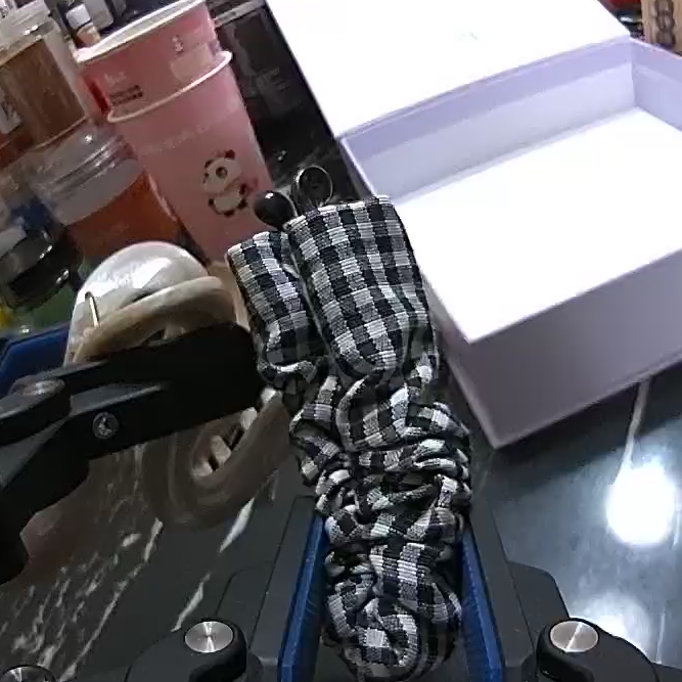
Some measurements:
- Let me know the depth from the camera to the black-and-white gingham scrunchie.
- 4.4 inches
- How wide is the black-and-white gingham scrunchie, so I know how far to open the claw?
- 1.1 inches
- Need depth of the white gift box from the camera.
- 13.5 inches
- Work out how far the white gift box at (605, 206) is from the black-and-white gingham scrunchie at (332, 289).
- 10.9 inches
